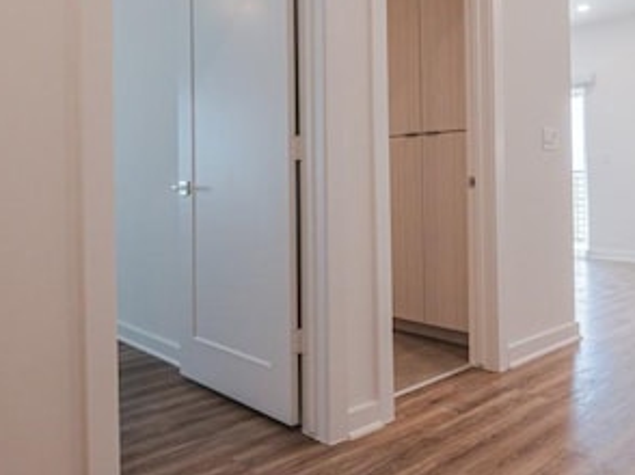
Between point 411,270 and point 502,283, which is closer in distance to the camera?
point 502,283

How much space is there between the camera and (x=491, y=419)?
8.43 ft

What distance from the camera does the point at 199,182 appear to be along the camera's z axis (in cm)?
279

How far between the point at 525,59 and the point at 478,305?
1347mm

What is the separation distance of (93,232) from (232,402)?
4.58ft

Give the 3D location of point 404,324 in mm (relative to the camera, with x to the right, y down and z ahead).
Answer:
(555, 553, 4055)

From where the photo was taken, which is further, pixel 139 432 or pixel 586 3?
pixel 586 3

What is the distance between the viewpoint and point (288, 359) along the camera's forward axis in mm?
2389

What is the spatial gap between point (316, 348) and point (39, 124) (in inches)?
51.2

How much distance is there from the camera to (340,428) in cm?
231

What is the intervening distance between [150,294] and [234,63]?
1.57 metres

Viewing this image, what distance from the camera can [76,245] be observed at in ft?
5.06

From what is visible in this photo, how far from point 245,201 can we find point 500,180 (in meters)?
1.35

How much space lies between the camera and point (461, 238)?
11.8ft

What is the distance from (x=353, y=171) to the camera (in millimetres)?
2290

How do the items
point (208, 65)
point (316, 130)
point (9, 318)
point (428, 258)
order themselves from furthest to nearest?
point (428, 258) > point (208, 65) > point (316, 130) > point (9, 318)

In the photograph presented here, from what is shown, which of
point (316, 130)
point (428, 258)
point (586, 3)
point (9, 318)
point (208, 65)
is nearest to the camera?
point (9, 318)

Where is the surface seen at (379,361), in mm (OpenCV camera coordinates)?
(232, 478, 2447)

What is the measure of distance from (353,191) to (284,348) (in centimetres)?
68

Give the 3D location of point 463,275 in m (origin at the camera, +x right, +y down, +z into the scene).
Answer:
(0.83, 0.20, 3.58)

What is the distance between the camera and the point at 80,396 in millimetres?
1586

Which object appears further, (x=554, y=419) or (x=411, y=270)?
(x=411, y=270)

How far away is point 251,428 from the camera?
245cm
